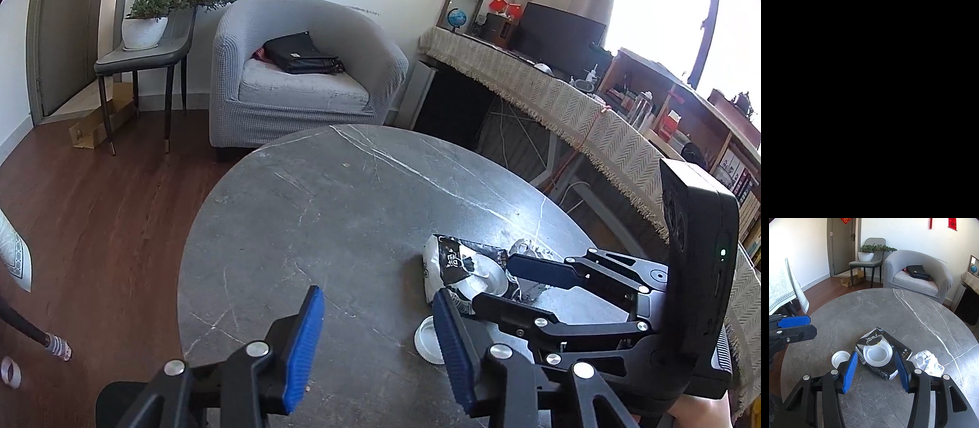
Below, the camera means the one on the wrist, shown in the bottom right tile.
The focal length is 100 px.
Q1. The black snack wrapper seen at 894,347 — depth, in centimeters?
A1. Approximately 13.9 cm

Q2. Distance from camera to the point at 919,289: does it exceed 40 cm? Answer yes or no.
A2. Yes

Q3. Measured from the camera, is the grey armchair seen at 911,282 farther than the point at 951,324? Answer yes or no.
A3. Yes

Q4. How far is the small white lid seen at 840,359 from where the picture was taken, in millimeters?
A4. Approximately 143 mm

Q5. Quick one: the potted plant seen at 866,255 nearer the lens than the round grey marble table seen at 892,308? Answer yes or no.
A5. No

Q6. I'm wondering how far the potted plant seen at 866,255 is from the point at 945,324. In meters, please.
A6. Approximately 1.300 m

